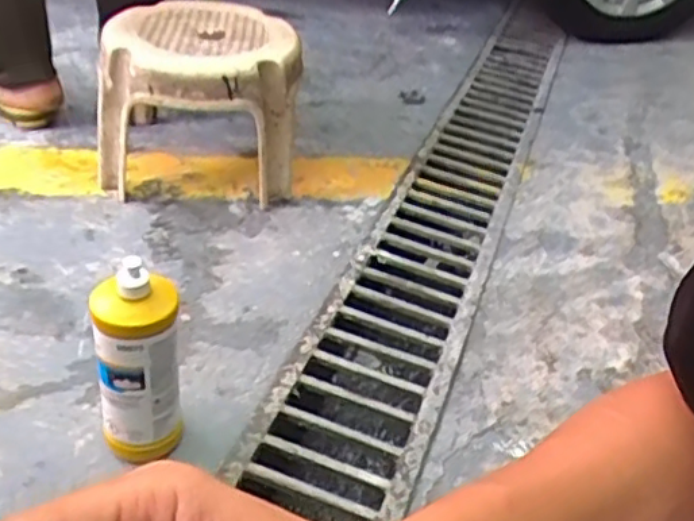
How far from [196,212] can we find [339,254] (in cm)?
24.7

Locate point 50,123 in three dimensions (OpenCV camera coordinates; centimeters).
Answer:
(-50.6, -23.4, 130.7)

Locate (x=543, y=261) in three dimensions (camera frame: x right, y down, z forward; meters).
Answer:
(0.309, 0.001, 1.200)

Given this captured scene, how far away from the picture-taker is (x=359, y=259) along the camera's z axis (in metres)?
1.142

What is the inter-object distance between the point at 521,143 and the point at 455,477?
2.839ft

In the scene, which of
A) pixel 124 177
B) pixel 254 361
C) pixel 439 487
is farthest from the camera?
pixel 124 177

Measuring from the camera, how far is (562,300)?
1126 millimetres

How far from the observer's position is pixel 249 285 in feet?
3.553

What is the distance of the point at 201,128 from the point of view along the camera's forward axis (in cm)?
140.3

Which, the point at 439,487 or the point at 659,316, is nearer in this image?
the point at 439,487

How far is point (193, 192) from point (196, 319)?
1.060 ft

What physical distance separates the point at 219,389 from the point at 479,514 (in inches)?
25.75

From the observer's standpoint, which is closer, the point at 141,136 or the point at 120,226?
the point at 120,226

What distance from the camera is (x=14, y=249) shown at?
108.7 centimetres

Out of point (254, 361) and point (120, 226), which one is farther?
point (120, 226)

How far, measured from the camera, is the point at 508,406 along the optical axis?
956mm

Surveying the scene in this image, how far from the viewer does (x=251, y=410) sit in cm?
89.9

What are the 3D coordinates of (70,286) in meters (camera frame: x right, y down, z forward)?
(-0.377, 0.036, 1.049)

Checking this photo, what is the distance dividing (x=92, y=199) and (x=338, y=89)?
0.611m

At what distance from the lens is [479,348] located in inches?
40.74

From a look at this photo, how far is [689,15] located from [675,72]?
261mm

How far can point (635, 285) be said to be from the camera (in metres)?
1.156

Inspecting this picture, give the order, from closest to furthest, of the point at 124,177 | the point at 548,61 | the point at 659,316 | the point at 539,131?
the point at 659,316 < the point at 124,177 < the point at 539,131 < the point at 548,61
